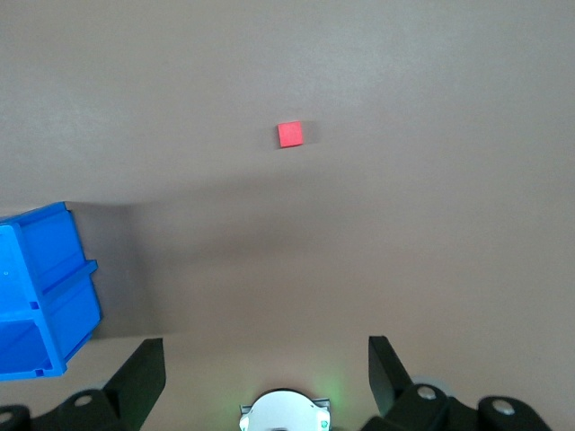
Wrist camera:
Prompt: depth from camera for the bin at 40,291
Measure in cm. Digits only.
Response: 50.4

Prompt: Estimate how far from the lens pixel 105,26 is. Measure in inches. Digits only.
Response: 21.0

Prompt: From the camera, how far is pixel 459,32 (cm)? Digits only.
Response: 51.7

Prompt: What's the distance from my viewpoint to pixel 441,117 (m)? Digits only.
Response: 0.551

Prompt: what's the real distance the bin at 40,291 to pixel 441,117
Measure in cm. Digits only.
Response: 66.5

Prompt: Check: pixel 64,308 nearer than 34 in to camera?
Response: Yes

